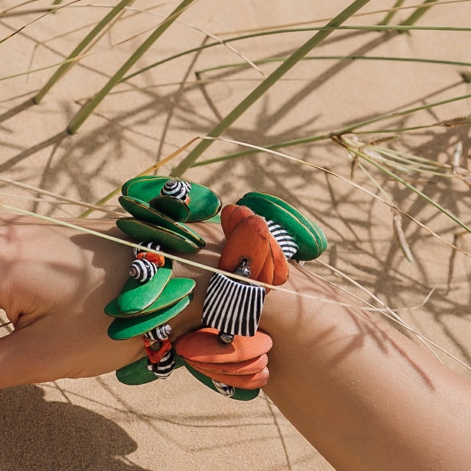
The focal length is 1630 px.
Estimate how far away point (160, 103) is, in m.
0.837
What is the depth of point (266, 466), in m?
0.748
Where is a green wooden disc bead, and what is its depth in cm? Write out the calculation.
Position in the image: (163, 236)
Edges: (116, 223), (203, 244)
Apparent size = sqrt((203 - 116)^2 + (244 - 223)^2) = 89 px
Physical size: about 3.7 cm
Depth = focal length * physical size / apparent size = 1630 * 3.7 / 89 = 67.8 cm
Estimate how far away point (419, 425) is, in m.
0.692
